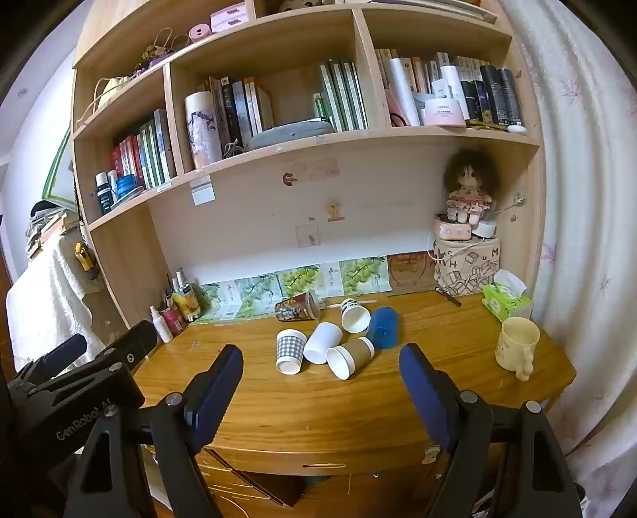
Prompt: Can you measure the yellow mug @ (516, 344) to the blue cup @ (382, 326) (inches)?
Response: 11.4 inches

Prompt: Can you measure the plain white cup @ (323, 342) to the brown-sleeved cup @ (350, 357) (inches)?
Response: 3.4 inches

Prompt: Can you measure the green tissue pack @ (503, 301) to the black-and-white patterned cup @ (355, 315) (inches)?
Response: 15.0 inches

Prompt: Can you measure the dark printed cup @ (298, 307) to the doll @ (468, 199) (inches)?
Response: 22.0 inches

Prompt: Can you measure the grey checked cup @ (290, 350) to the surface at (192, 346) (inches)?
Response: 14.3 inches

